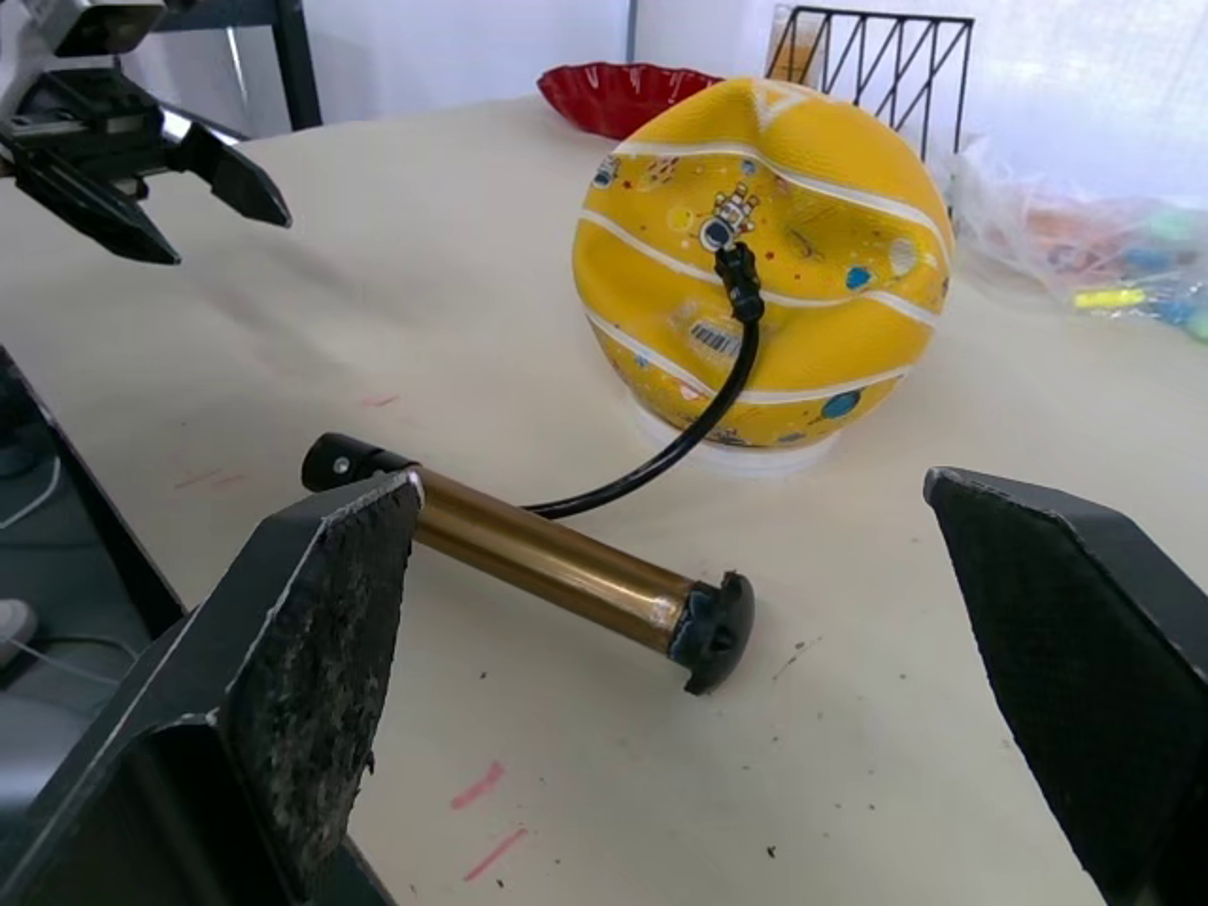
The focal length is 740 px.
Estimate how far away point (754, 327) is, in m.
0.336
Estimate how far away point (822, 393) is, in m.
0.312
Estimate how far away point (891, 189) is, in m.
0.302
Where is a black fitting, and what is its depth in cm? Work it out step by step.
Pixel: (737, 259)
Edges: (730, 245), (748, 321)
Size in the image = √((748 − 730)² + (321 − 245)²) = 78 px
Real size ≈ 3.6 cm
Depth = focal length × real size ÷ size in the image = 740 × 3.6 ÷ 78 = 34.2 cm
